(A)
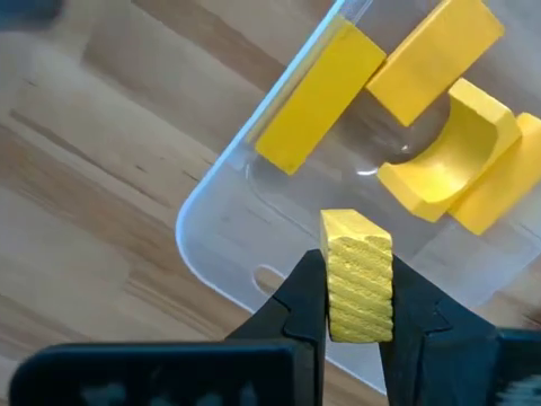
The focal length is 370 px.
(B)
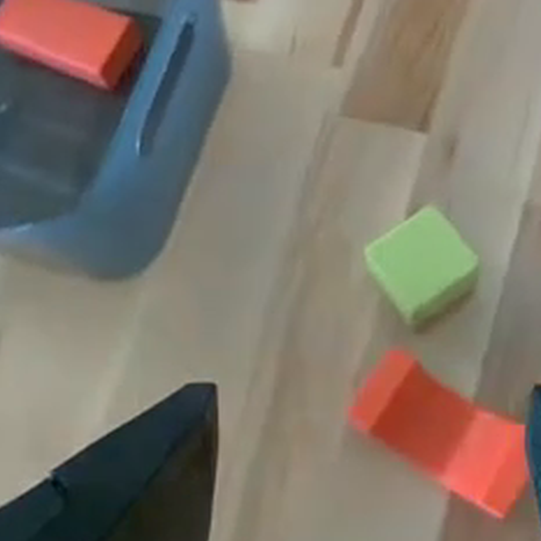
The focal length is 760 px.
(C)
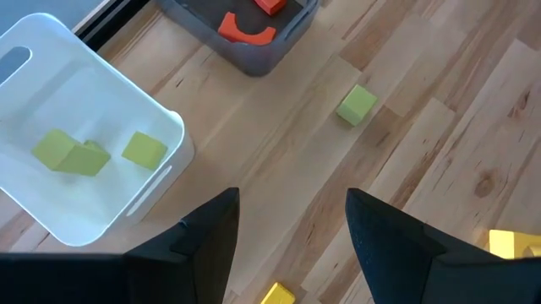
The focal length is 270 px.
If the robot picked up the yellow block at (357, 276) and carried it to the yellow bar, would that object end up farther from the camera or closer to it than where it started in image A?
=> farther
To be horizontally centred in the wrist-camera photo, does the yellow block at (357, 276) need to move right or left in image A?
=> left
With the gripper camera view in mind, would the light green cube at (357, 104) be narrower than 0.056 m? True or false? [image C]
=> true
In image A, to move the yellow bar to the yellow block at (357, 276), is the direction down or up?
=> down
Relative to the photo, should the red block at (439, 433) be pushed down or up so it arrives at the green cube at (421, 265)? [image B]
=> up
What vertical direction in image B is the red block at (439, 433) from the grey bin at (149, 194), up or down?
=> down
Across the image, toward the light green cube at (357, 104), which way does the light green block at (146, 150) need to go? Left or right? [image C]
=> right
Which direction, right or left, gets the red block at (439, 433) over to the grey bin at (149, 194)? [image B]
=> left
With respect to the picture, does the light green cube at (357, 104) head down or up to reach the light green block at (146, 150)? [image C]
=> down
